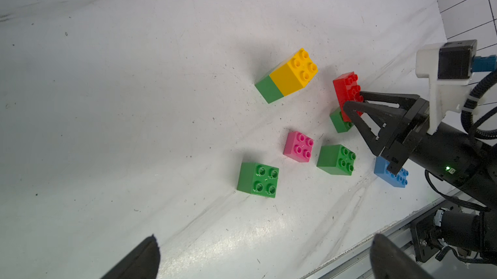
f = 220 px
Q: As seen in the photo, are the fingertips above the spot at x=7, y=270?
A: Yes.
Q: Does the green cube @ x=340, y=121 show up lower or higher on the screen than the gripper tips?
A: Higher.
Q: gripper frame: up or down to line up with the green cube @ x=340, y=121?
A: Down.
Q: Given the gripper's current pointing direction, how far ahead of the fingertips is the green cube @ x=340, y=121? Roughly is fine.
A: 25 cm.
